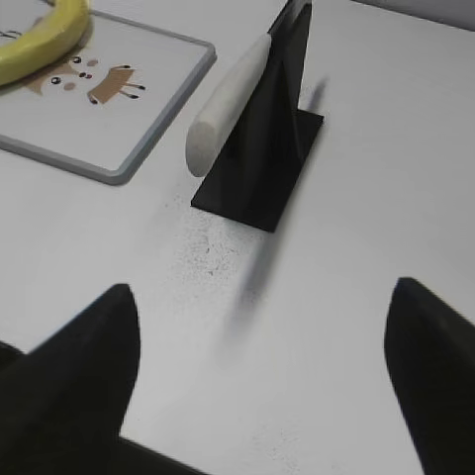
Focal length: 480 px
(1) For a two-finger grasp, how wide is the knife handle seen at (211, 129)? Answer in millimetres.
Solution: Approx. 22 mm
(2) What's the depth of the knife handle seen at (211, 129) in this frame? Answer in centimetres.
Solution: Approx. 26.6 cm
